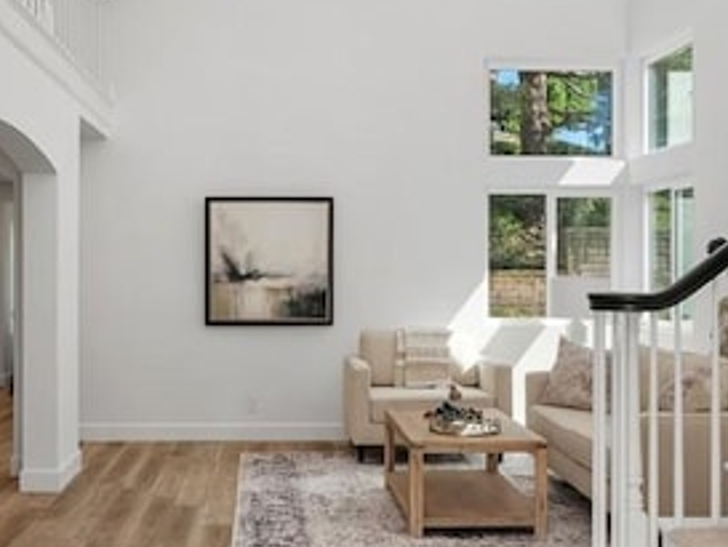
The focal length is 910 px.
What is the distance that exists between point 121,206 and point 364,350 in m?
2.21

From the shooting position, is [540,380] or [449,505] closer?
[449,505]

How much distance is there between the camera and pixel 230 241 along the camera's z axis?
7126 millimetres

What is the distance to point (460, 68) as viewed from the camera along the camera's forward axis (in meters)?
7.33

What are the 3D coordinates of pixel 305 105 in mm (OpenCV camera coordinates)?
(-479, -1329, 7225)

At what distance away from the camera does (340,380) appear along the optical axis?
23.8 feet

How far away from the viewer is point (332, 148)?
725 centimetres

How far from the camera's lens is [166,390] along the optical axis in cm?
711

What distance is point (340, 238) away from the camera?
23.8 feet

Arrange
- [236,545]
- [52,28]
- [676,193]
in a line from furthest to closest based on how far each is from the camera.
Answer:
[676,193] → [52,28] → [236,545]

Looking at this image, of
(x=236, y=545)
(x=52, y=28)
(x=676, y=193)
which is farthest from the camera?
(x=676, y=193)

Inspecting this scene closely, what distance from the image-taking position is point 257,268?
7157mm

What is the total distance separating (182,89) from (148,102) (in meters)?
0.29

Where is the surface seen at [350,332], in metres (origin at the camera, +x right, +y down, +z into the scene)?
(-0.12, 0.47, 7.27)

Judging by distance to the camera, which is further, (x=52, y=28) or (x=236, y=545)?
(x=52, y=28)

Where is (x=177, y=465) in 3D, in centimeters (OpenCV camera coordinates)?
(-129, 132, 617)

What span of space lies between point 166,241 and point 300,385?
1552mm

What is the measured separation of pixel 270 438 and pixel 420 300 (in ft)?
5.29

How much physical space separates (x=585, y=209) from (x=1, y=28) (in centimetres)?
492

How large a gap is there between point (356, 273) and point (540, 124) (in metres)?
1.92

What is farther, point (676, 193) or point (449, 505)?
point (676, 193)

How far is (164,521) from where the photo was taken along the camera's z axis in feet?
15.5

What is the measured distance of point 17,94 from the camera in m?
4.45
